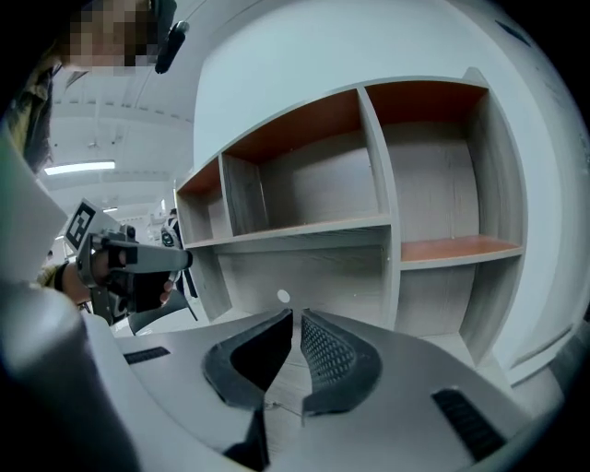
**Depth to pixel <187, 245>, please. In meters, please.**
0.432 m

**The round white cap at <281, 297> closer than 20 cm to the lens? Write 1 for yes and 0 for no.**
0

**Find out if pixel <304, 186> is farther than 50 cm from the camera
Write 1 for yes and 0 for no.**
0

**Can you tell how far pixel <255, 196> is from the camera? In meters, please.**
0.374 m

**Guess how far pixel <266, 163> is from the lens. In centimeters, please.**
37.7 cm

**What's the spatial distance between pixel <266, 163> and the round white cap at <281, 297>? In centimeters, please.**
43.1 cm

